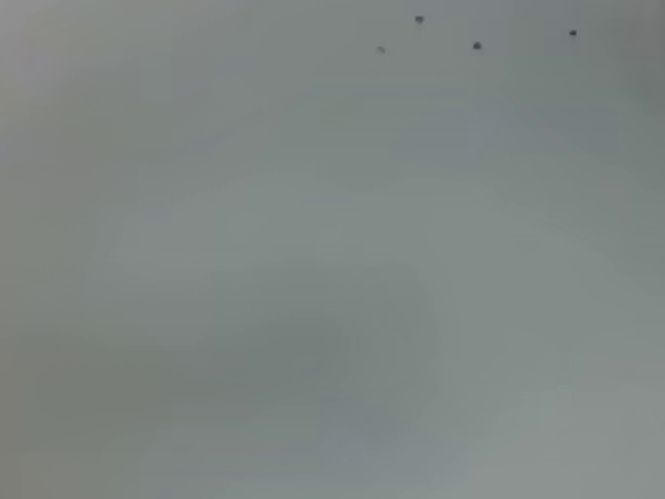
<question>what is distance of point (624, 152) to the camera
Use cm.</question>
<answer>45.2cm.</answer>
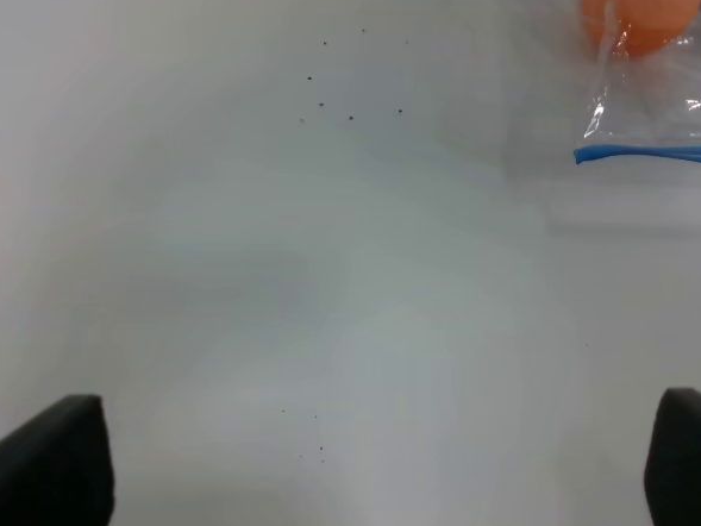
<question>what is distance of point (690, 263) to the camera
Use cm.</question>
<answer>40.8cm.</answer>
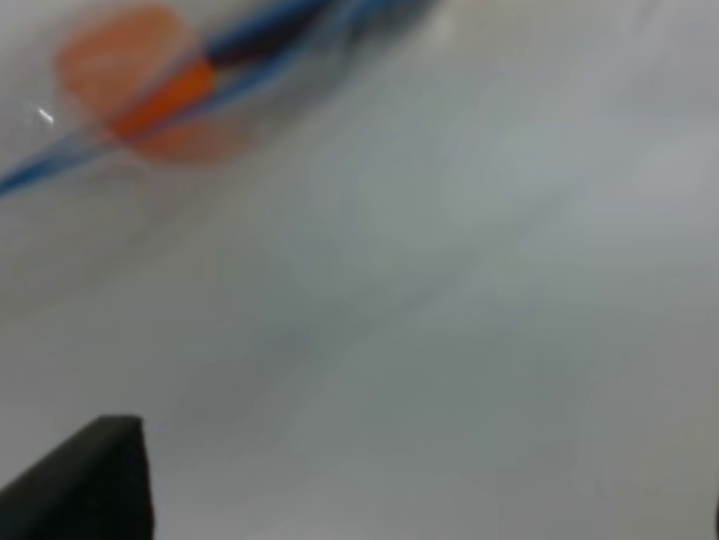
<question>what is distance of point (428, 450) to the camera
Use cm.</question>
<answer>41.5cm.</answer>
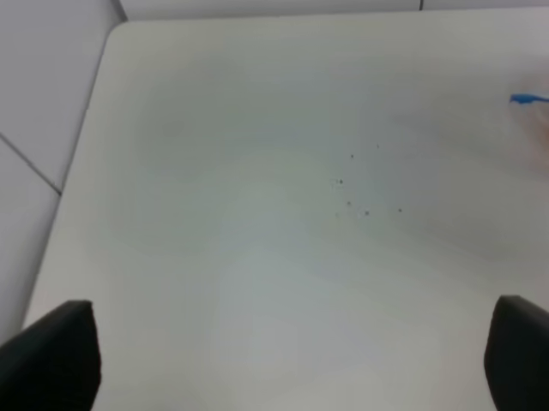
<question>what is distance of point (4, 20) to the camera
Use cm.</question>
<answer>50.0cm.</answer>
